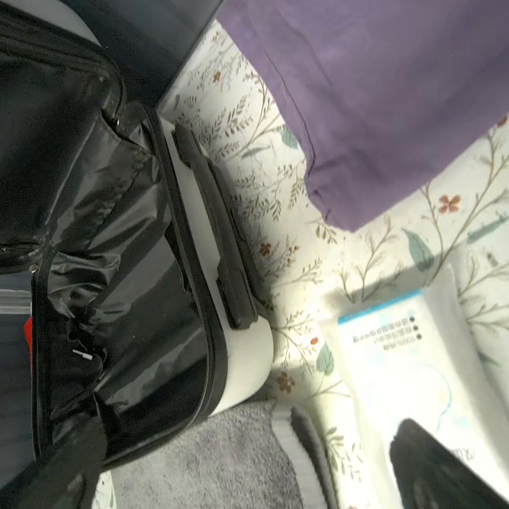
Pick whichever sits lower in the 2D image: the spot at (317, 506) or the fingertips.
the spot at (317, 506)

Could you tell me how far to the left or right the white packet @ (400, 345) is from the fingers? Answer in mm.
right 101

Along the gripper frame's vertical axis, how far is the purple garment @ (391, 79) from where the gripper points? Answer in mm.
up 101

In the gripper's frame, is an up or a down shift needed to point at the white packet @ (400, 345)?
down

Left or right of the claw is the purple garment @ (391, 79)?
right

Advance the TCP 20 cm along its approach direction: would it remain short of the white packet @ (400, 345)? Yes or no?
no

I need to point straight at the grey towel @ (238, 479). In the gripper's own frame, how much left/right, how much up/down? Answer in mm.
left 7, then down 202

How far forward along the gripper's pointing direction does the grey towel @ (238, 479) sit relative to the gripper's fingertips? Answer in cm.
10

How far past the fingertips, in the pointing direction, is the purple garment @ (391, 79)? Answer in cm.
21

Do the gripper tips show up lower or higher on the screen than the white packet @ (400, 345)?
lower

